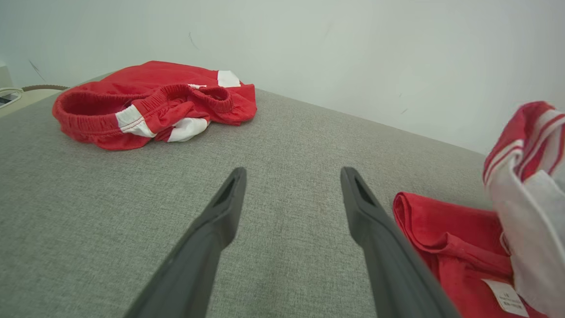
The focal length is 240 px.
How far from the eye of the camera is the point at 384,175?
27.6 centimetres

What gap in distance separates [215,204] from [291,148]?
7.71 inches

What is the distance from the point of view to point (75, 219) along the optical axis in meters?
0.16

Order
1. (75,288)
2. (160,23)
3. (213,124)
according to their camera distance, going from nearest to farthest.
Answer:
1. (75,288)
2. (213,124)
3. (160,23)

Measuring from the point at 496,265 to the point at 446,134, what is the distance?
54.1cm

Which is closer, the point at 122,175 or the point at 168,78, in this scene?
the point at 122,175

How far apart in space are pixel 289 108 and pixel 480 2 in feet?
1.60

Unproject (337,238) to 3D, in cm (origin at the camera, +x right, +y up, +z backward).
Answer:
(4.5, -6.5, -19.6)

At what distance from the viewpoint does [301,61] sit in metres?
0.56

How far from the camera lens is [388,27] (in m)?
0.50

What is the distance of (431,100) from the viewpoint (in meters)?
0.58

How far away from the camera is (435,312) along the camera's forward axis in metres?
0.05

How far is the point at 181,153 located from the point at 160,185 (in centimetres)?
4.3

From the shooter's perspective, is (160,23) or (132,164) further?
(160,23)

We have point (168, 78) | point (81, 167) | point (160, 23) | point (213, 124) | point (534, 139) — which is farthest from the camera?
point (160, 23)

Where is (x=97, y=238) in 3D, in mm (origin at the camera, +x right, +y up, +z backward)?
(-124, -53, -159)

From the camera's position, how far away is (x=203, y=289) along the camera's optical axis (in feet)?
0.22

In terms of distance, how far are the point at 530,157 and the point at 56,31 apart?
0.90 meters

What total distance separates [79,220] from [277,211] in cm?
14.2

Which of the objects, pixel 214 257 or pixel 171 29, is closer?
pixel 214 257

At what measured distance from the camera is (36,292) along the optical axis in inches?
5.17

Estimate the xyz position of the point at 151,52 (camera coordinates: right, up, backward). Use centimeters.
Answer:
(-32.0, 26.1, -57.3)

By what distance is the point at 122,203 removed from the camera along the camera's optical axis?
180mm
